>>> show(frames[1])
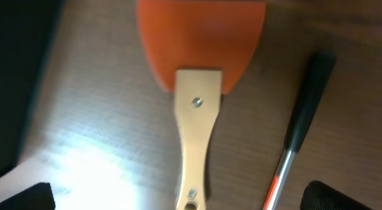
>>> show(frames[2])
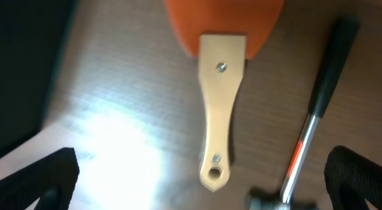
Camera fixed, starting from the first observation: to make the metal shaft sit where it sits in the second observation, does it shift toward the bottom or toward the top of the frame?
Toward the top.

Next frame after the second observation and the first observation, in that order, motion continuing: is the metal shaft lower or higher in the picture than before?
Lower.

